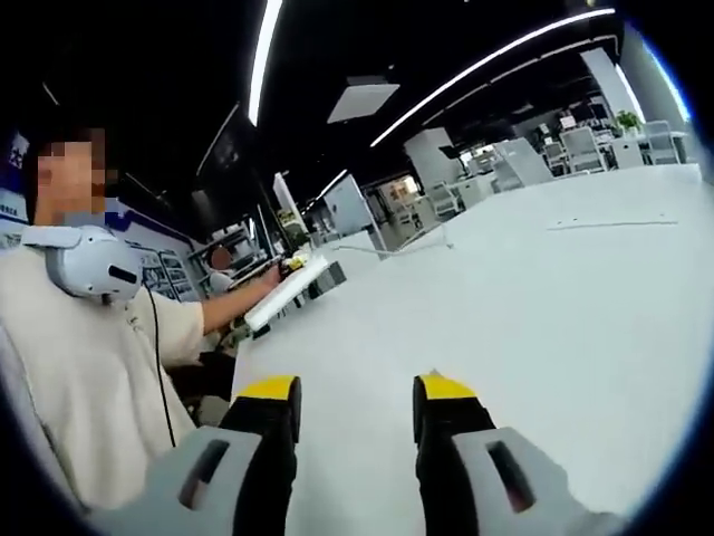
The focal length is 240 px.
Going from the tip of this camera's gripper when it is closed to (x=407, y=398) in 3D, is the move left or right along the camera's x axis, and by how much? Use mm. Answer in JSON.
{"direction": "right", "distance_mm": 30}

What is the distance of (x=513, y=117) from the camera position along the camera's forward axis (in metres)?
3.983

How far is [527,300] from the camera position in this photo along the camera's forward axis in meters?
0.200

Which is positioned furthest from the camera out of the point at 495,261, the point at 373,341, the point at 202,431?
the point at 495,261

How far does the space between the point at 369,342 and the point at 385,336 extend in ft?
0.069

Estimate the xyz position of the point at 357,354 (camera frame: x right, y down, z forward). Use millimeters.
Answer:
(1, 98, 268)

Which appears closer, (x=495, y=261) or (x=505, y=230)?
(x=495, y=261)

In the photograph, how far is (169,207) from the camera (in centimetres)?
329.9

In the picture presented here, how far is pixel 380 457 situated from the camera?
122 millimetres

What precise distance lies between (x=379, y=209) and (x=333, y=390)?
559.1 centimetres

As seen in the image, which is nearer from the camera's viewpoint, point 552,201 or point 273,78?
point 552,201

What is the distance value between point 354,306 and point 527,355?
325 mm

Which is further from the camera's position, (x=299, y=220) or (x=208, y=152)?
(x=299, y=220)

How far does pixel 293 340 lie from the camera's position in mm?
400

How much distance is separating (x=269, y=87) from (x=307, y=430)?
3.181m

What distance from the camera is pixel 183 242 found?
4301 millimetres

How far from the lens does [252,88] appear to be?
1.615 metres

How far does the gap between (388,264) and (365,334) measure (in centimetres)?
33.2

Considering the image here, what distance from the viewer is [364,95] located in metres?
2.583

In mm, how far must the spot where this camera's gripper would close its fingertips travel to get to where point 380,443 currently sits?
67

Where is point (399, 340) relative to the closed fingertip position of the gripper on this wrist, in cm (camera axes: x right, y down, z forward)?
(3.9, 2.3, 13.2)

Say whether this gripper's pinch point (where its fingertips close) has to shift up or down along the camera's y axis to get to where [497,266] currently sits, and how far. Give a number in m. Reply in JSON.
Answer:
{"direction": "up", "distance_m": 0.064}

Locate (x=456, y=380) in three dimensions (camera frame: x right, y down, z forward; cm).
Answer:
(8.0, 8.7, 16.2)

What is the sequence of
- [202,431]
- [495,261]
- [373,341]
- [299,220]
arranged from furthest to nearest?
[299,220], [495,261], [373,341], [202,431]

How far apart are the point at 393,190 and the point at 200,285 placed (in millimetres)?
4962

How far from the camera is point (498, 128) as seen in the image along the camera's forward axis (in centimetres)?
286.3

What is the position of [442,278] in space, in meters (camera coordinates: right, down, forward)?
(0.140, 0.011, 0.368)
